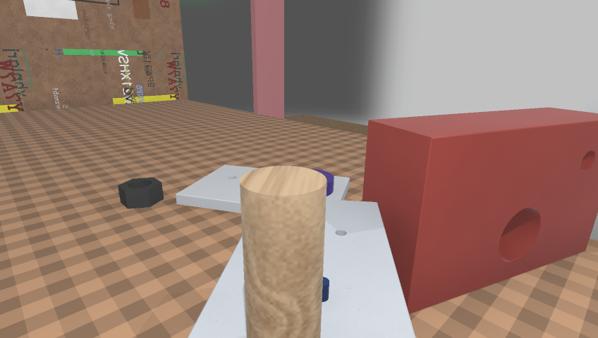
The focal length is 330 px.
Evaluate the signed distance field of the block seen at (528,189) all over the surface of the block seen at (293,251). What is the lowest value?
0.005 metres
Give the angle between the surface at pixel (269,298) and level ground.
90 degrees
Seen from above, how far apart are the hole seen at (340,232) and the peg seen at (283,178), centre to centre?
0.067 metres
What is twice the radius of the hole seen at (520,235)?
0.035 metres
